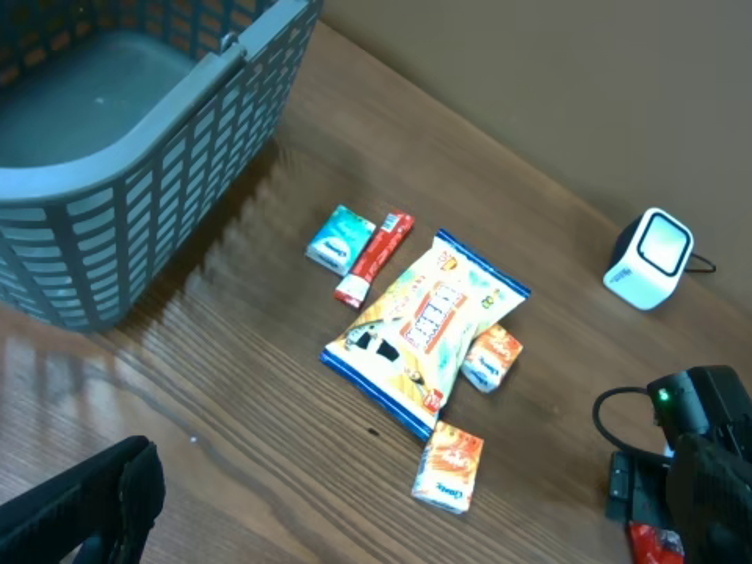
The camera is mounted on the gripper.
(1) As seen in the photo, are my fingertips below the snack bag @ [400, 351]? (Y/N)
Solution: Y.
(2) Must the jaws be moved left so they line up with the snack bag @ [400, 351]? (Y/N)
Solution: Y
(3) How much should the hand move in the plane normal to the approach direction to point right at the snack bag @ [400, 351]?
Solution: The alignment correction needed for the snack bag @ [400, 351] in the gripper's own frame is 0.6 in left and 9.0 in down.
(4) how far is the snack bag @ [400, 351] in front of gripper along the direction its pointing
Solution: Measured along the approach axis, the fingertips are short of the snack bag @ [400, 351] by 15.0 in.
